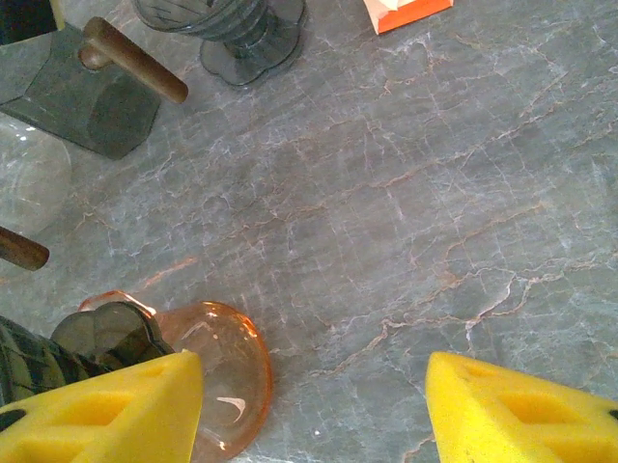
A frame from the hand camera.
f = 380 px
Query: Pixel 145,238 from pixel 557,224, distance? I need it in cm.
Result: 29.7
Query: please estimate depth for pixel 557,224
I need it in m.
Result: 0.209
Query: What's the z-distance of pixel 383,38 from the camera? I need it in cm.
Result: 27.1
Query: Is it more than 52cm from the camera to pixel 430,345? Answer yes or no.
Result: No
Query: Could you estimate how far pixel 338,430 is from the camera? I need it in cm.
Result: 23.0
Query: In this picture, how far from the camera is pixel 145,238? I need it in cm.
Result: 31.6
